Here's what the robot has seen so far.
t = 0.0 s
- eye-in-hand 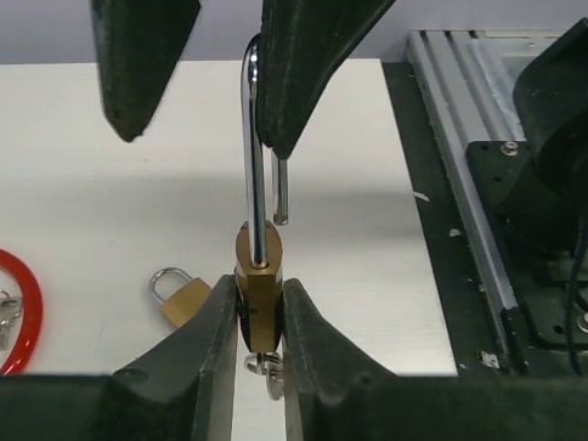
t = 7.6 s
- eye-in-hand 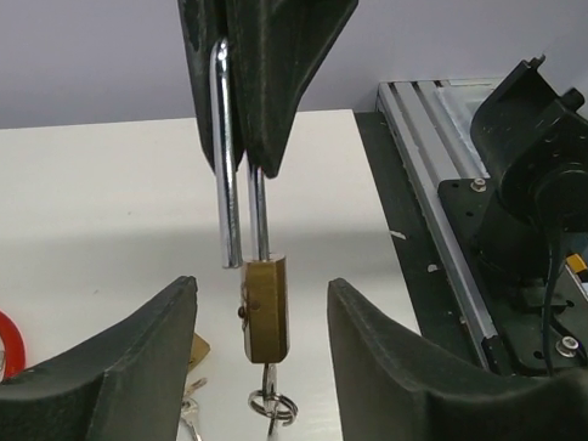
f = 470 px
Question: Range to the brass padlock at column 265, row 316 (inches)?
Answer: 4.6

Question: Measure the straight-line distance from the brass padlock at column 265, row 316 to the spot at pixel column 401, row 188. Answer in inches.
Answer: 15.5

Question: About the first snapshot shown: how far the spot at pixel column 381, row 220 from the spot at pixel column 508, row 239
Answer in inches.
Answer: 3.7

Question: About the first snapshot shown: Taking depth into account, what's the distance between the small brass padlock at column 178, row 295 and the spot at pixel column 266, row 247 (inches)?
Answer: 8.9

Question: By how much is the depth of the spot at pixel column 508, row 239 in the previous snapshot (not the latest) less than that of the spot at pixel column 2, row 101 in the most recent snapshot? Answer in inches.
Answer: 9.0

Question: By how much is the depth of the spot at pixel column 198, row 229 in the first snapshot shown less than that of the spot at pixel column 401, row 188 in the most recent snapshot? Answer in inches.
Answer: 4.4

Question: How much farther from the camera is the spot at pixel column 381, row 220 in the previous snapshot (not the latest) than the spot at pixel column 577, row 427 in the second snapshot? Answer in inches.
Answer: 13.8

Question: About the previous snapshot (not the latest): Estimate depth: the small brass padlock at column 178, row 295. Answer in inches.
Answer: 12.7

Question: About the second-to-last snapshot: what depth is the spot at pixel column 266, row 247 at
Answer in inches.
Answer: 4.6

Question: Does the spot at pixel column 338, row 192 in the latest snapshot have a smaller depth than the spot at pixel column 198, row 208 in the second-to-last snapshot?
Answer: no

